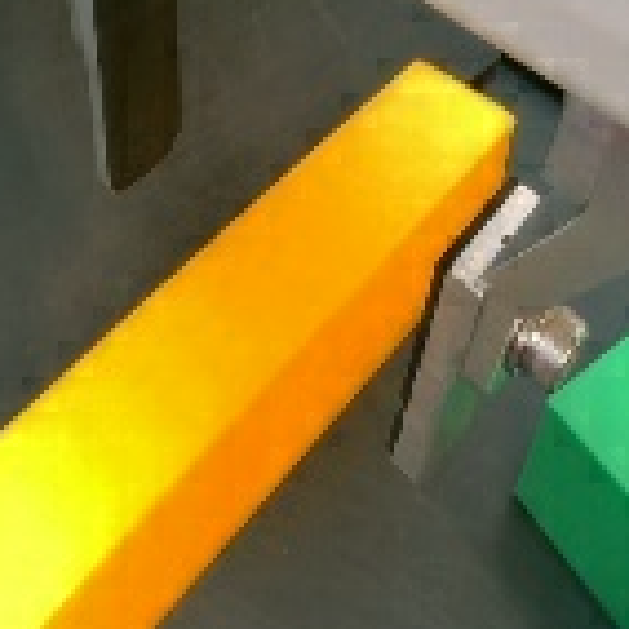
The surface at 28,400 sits 187 mm from the camera.
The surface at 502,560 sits 182 mm from the camera.
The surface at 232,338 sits 168 mm from the camera.
